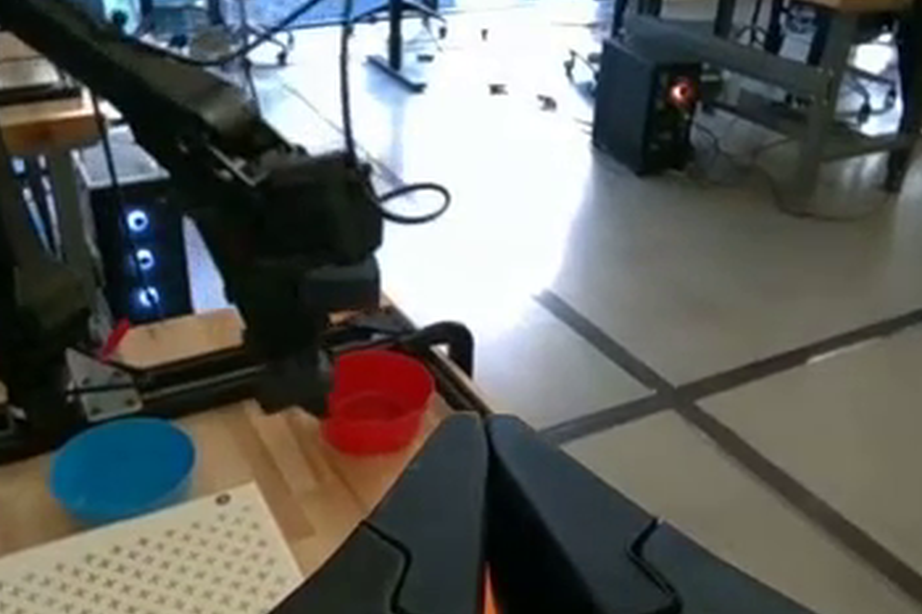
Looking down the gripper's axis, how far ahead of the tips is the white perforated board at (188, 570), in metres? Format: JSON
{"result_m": 0.314}
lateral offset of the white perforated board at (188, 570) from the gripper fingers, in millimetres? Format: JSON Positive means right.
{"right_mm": -145}
